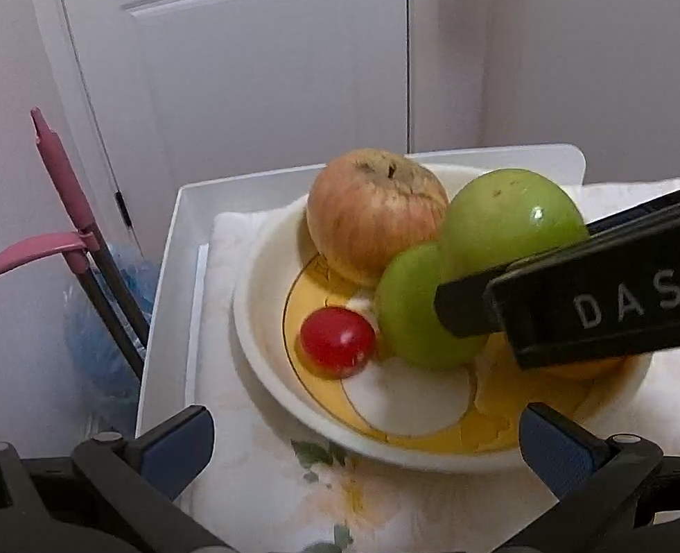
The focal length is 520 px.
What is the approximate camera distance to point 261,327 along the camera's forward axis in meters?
0.233

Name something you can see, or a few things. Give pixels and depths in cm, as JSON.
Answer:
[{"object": "white tray", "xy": [181, 258], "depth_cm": 26.9}, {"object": "cherry tomato", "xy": [338, 341], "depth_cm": 21.8}, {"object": "held green apple", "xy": [512, 223], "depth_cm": 14.7}, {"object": "plate", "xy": [263, 341], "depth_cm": 22.6}, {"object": "pink-handled broom", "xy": [66, 180], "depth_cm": 38.2}]

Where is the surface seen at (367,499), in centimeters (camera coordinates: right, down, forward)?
(1.0, 8.8, 19.1)

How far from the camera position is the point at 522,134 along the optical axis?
104.3 centimetres

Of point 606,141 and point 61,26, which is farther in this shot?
point 61,26

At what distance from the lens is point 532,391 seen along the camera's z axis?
0.213 m

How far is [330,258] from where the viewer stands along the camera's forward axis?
0.249 metres

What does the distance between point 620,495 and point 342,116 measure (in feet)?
3.988

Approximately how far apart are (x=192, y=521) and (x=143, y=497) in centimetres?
1.1

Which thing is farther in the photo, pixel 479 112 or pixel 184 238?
pixel 479 112

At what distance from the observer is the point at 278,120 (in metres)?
1.196

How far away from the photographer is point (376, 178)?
0.238 meters

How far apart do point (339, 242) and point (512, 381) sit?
102 mm

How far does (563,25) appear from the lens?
764 millimetres

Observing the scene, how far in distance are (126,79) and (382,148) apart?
0.655 meters

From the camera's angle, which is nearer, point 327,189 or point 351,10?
point 327,189

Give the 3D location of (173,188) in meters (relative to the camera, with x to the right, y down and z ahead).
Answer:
(-0.432, -0.229, 1.277)

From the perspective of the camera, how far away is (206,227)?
312 mm
